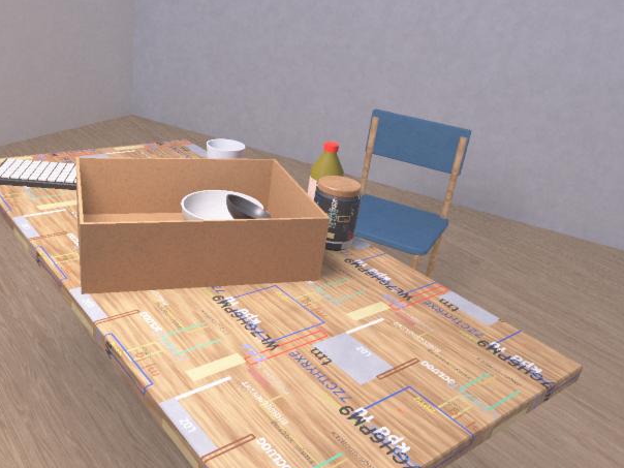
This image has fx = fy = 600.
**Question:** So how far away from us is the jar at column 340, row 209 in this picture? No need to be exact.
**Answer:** The estimated depth of the jar at column 340, row 209 from the camera is 113 centimetres.

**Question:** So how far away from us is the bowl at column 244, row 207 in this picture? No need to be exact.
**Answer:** The estimated depth of the bowl at column 244, row 207 from the camera is 108 centimetres.

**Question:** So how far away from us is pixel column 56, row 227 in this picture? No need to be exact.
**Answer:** The estimated depth of pixel column 56, row 227 from the camera is 109 centimetres.

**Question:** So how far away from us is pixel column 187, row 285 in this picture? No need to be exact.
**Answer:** The estimated depth of pixel column 187, row 285 from the camera is 96 centimetres.

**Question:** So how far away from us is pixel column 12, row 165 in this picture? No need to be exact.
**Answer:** The estimated depth of pixel column 12, row 165 from the camera is 129 centimetres.

